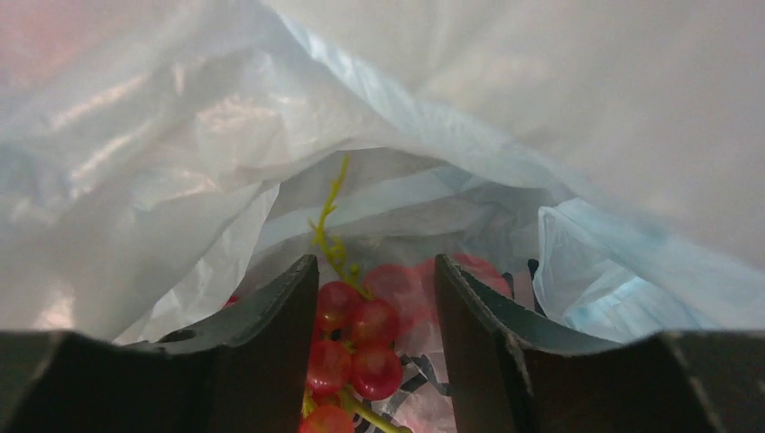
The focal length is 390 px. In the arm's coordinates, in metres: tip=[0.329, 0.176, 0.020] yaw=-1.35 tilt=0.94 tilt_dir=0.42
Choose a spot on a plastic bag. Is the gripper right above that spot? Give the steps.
Plastic bag: pixel (180, 180)
Where the gripper would land: (383, 261)
Offset right in the picture ≈ -0.071 m
Offset up in the picture ≈ 0.031 m
Picture right, in the arm's axes = (cos(yaw), sin(yaw)) = (cos(-1.35), sin(-1.35)) = (0.219, -0.976)
Picture up, in the arm's axes = (-sin(yaw), cos(yaw)) = (0.976, 0.219)
Move = offset right * picture right + offset up * picture up = -0.071 * (0.219, -0.976) + 0.031 * (0.976, 0.219) = (0.015, 0.076) m
New position = tip + move = (0.329, 0.176) + (0.015, 0.076) = (0.344, 0.252) m
Distance to move = sqrt(0.015^2 + 0.076^2) = 0.077 m
Lined up (within 0.02 m)? 0.077 >= 0.02, so no
